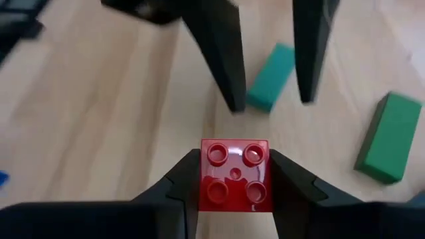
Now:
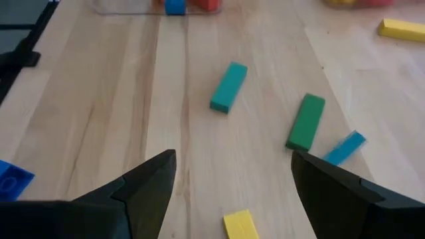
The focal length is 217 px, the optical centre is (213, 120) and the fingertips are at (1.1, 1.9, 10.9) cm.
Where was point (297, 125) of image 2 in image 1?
[376, 138]
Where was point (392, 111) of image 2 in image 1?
out of view
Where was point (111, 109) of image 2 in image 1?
[116, 96]
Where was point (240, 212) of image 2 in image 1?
out of view
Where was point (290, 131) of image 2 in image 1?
[363, 144]
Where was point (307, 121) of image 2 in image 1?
[393, 134]
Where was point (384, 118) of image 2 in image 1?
out of view
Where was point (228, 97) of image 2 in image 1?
[270, 91]
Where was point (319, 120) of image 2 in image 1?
[413, 133]
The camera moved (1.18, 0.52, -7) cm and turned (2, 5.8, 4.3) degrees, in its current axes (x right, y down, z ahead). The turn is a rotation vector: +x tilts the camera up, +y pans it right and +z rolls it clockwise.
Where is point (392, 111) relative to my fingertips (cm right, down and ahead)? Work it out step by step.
Match in image 1: out of view, so can't triangulate
Estimated depth ≈ 26.2 cm
Right of the camera ≈ 22.1 cm
Down from the camera ≈ -1.1 cm
From the fingertips = (right, down, depth) - fingertips = (22.1, -1.1, 26.2) - (1.1, 1.9, 10.9) = (21.0, -3.0, 15.3) cm
Between the fingers? no
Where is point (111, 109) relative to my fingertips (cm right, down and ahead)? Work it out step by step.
Match in image 1: (116, 96)
Lens distortion: small
With the camera's turn undone = (116, 96) rotated by (-2, -5.8, -4.3) degrees = (87, 111)
Parallax in x = 87 - 111 = -24 px
Pixels from centre = 87 - 213 = -126 px
Depth = (focal length * move right - pixels from centre * move ahead) / parallax = (217 * 1.18 - (-126) * (-7)) / (-24) = (256.06 - 882) / (-24) = -625.94 / (-24) = 26.1 cm
Right of the camera = (x - centre x) * depth / focal length = (111 - 213) * 26.1 / 217 = -12.3 cm
Down from the camera = (y - centre y) * depth / focal length = (109 - 120) * 26.1 / 217 = -1.3 cm
From the fingertips = (right, down, depth) - fingertips = (-12.3, -1.3, 26.1) - (1.1, 1.9, 10.9) = (-13.4, -3.2, 15.2) cm
Between the fingers? no
